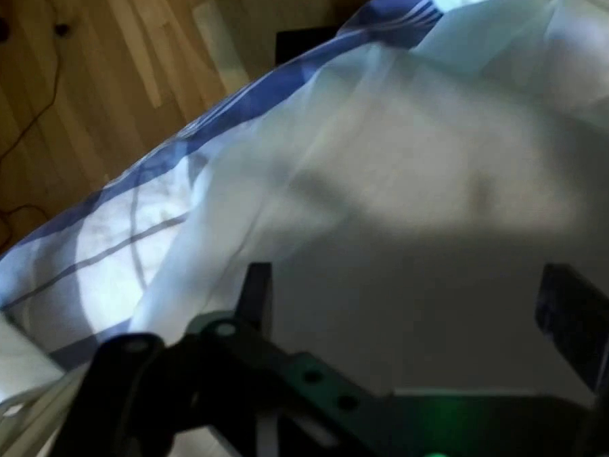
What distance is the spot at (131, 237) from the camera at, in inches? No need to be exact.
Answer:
22 in.
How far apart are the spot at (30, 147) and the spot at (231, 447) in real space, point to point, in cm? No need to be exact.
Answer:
150 cm.
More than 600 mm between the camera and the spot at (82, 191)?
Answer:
Yes.
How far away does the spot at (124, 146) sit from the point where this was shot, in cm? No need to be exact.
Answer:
132 cm.
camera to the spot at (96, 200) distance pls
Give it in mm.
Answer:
624 mm.
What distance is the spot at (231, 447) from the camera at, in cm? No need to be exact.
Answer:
11 cm.
